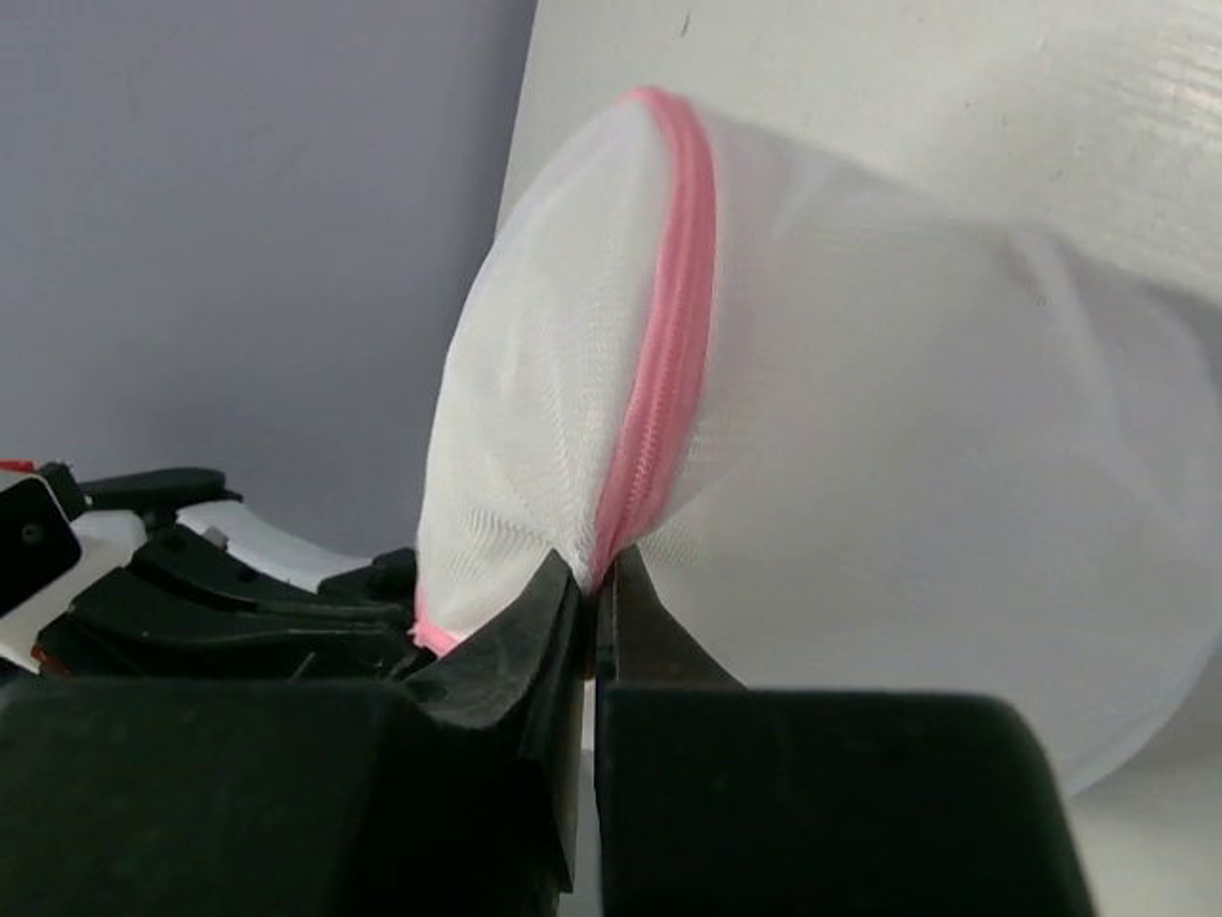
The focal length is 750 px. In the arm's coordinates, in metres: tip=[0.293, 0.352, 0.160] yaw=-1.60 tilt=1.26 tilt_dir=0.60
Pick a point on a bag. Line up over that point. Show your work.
Bag: at (902, 444)
Spot straight below the gripper: (967, 524)
Offset right in the image ~ -0.009 m
Offset up in the image ~ 0.022 m
Image right, in the arm's axes = (cos(yaw), sin(yaw)) = (cos(-1.60), sin(-1.60)) = (-0.029, -1.000)
Image up, in the arm's axes = (-sin(yaw), cos(yaw)) = (1.000, -0.029)
Move = offset right * image right + offset up * image up = -0.009 * (-0.029, -1.000) + 0.022 * (1.000, -0.029) = (0.022, 0.008) m
Target = tip + move = (0.293, 0.352) + (0.022, 0.008) = (0.315, 0.360) m
Distance to move = sqrt(0.022**2 + 0.008**2) = 0.023 m
Lined up already (within 0.02 m)? 0.023 >= 0.02, so no
